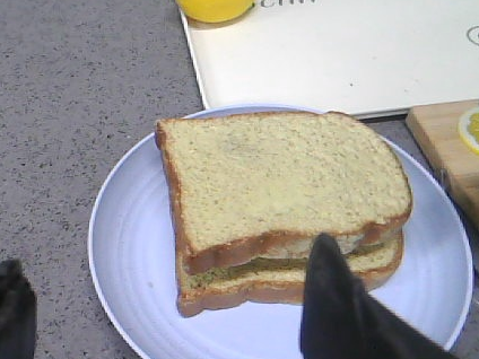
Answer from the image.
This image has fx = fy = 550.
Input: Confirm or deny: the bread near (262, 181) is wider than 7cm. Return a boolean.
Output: true
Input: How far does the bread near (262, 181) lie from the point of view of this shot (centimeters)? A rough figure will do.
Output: 32cm, roughly.
